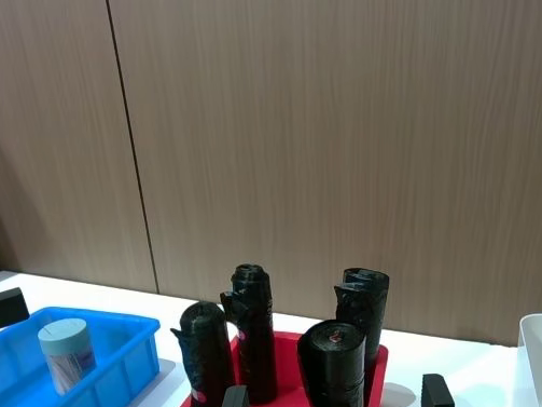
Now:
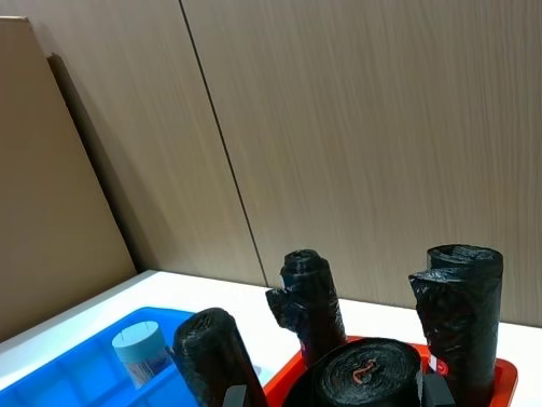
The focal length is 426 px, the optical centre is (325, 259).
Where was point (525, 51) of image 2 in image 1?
[397, 145]
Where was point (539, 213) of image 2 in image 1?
[396, 250]
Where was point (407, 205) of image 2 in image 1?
[303, 234]
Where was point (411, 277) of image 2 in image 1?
[335, 287]
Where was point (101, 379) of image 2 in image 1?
[3, 376]
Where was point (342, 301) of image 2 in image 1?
hidden
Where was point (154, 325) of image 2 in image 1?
[82, 322]
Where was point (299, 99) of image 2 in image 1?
[222, 138]
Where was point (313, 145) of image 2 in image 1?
[229, 176]
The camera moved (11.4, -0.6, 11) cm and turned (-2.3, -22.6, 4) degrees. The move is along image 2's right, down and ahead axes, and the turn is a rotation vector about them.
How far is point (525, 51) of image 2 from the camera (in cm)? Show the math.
Match in image 1: (397, 145)
Lens distortion: small
Without the rotation = (397, 145) rotated by (2.3, 22.6, -4) degrees = (584, 94)
Disparity in x = 584 - 525 = 59 px
Pixels from centre = 584 - 325 = 259 px
Depth = (focal length * move right - pixels from centre * move ahead) / disparity = (426 * 11.4 - 259 * 11) / 59 = (4856.4 - 2849) / 59 = 2007.4 / 59 = 34.0 cm
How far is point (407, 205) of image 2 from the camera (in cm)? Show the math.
Match in image 1: (303, 234)
Lens distortion: small
Without the rotation = (303, 234) rotated by (2.3, 22.6, -4) degrees = (475, 210)
Disparity in x = 475 - 407 = 68 px
Pixels from centre = 475 - 325 = 150 px
Depth = (focal length * move right - pixels from centre * move ahead) / disparity = (426 * 11.4 - 150 * 11) / 68 = (4856.4 - 1650) / 68 = 3206.4 / 68 = 47.2 cm
